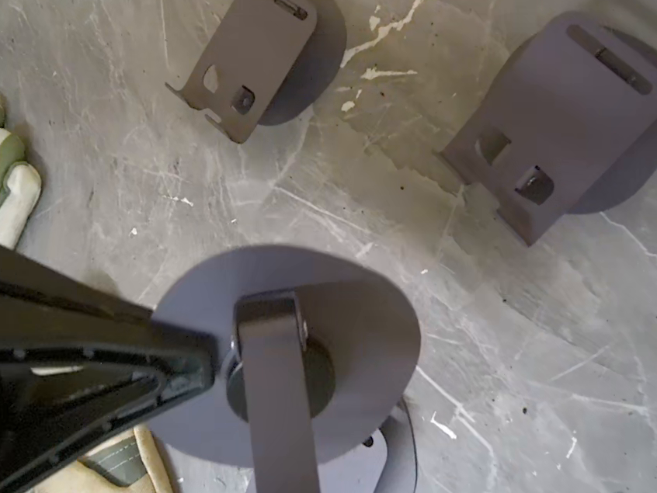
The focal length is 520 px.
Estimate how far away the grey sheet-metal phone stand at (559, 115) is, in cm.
22.4
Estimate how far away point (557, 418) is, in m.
0.232
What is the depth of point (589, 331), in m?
0.232
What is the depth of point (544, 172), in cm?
23.1
